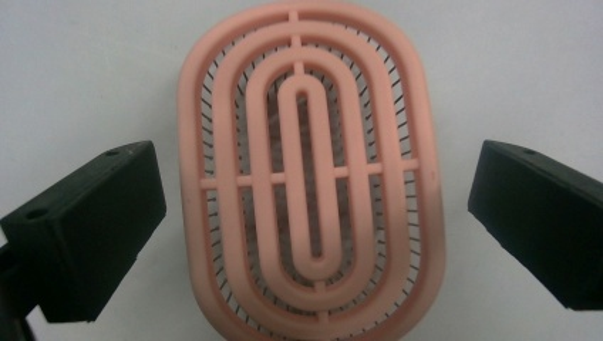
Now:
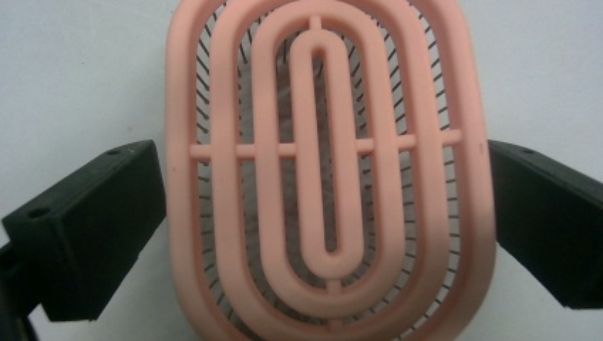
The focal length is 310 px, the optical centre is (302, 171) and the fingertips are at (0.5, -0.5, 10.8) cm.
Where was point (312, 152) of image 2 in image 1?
[298, 179]
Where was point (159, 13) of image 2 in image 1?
[164, 48]
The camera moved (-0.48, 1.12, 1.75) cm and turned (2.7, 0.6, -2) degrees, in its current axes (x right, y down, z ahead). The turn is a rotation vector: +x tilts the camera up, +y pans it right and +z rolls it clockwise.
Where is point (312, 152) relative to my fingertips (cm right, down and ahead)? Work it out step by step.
Same point in image 1: (298, 179)
Lens distortion: small
With the camera's turn undone = (298, 179) rotated by (-2.7, -0.6, 2) degrees = (294, 193)
Parallax in y = 193 - 152 = 41 px
Pixels from centre = 193 - 171 = 22 px
Depth = (focal length × move down - pixels from centre × move ahead) / parallax = (310 × 1.12 - 22 × 1.75) / 41 = (347.2 - 38.5) / 41 = 308.7 / 41 = 7.5 cm
Right of the camera = (x - centre x) × depth / focal length = (312 - 302) × 7.5 / 310 = 0.2 cm
Down from the camera = (y - centre y) × depth / focal length = (152 - 171) × 7.5 / 310 = -0.5 cm
Offset = (right, down, depth) - fingertips = (0.2, -0.5, 7.5) - (0.5, -0.5, 10.8) = (-0.3, 0.0, -3.3) cm
If I closed now, would that point be between the fingertips? maybe
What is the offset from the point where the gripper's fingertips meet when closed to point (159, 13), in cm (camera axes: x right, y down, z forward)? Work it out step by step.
Same point in image 1: (164, 48)
Lens distortion: small
With the camera's turn undone = (164, 48) rotated by (-2.7, -0.6, 2) degrees = (167, 59)
Parallax in y = 59 - 13 = 46 px
Pixels from centre = 59 - 171 = -112 px
Depth = (focal length × move down - pixels from centre × move ahead) / parallax = (310 × 1.12 - (-112) × 1.75) / 46 = (347.2 - (-196)) / 46 = 543.2 / 46 = 11.8 cm
Right of the camera = (x - centre x) × depth / focal length = (159 - 302) × 11.8 / 310 = -5.4 cm
Down from the camera = (y - centre y) × depth / focal length = (13 - 171) × 11.8 / 310 = -6.0 cm
Offset = (right, down, depth) - fingertips = (-5.4, -6.0, 11.8) - (0.5, -0.5, 10.8) = (-5.9, -5.5, 1.0) cm
If I closed now, would that point be between the fingertips? no
